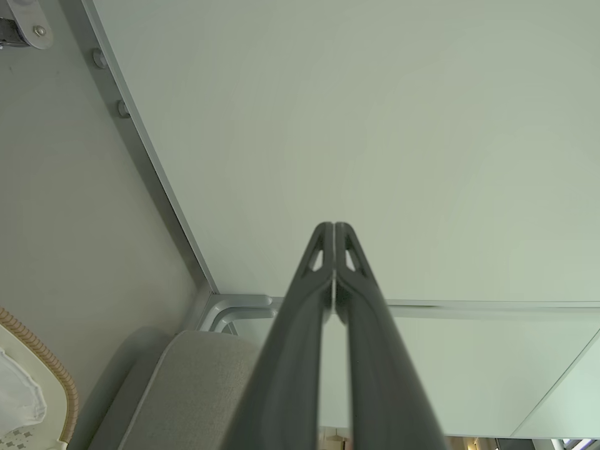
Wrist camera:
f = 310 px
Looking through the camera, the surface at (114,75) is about 56.2cm away.
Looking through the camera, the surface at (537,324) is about 75.6cm away.
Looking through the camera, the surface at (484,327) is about 79.8cm away.
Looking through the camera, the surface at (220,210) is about 72.2cm away.
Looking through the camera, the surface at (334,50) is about 47.1cm away.
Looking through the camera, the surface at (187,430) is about 52.7cm away.
